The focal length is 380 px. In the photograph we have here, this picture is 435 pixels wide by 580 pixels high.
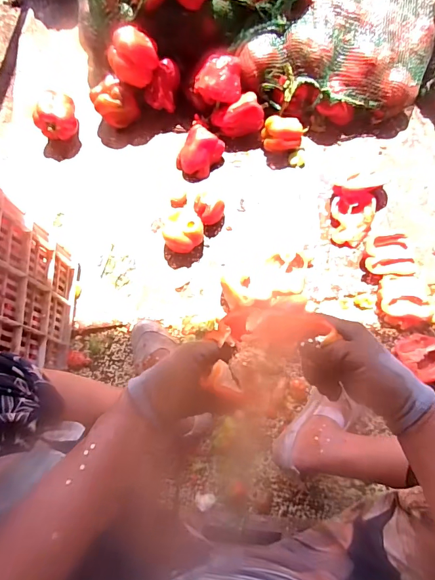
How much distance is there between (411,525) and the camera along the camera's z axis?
41.2 cm

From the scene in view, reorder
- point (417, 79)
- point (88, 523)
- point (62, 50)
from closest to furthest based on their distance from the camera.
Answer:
point (88, 523), point (417, 79), point (62, 50)

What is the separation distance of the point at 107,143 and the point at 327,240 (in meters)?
0.597

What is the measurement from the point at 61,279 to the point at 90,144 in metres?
0.394

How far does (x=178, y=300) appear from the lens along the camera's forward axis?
810 millimetres

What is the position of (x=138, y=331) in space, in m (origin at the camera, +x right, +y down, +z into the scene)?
(-0.156, 0.083, 0.757)

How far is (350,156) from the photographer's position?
0.913 meters

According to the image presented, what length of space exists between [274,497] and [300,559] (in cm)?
24.5

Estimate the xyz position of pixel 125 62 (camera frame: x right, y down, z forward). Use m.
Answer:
(-0.203, -0.502, 0.851)

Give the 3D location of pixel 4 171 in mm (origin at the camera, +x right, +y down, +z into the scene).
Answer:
(-523, -291, 948)

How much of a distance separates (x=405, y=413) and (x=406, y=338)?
457 mm

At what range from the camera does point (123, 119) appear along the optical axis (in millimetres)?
909

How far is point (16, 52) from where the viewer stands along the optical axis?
1138 mm

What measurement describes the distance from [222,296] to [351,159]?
0.466 metres

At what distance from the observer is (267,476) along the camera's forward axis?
0.684 meters

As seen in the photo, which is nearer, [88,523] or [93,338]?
[88,523]

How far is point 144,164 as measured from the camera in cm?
95.0

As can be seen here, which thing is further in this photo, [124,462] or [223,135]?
[223,135]

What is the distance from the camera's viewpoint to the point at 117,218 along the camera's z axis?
0.890 m

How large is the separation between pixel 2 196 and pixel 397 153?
33.47 inches

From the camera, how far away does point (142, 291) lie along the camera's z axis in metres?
0.823

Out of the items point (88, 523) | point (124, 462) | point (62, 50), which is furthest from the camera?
point (62, 50)

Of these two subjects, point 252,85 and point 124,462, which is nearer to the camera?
point 124,462
